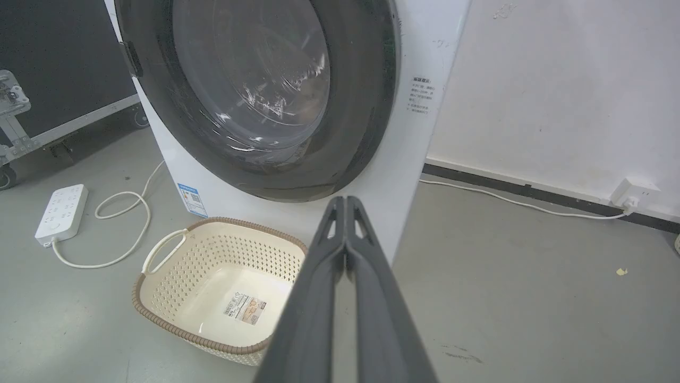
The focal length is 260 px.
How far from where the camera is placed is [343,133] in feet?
1.234

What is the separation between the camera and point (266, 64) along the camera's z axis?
1.481ft

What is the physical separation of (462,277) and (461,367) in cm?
22.1

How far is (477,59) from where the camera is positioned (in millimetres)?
742

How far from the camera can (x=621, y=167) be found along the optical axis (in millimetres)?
767

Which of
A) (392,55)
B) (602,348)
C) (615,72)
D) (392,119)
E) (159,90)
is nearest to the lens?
(392,55)

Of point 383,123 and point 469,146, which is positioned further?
point 469,146

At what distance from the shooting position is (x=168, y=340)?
1.721ft

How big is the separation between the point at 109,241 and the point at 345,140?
77.0cm

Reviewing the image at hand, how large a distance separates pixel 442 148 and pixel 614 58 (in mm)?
500

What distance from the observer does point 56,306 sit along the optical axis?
563mm

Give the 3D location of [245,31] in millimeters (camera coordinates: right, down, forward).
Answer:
(-155, -265, 427)

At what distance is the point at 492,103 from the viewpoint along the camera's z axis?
79.3cm

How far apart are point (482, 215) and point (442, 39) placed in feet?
2.329

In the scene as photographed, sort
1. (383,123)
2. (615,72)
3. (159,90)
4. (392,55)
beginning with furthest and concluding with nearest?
(615,72)
(159,90)
(383,123)
(392,55)

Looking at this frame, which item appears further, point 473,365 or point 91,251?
point 91,251

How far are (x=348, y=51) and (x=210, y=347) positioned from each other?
0.468 metres

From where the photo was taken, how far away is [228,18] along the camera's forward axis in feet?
1.379

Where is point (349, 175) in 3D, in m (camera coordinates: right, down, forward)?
(0.018, -0.023, 0.409)

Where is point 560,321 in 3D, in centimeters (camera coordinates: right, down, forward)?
(52.7, 31.1, 58.7)

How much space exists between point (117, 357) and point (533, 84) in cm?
121.5

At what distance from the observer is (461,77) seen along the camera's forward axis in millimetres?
784

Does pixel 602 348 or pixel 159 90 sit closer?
pixel 159 90
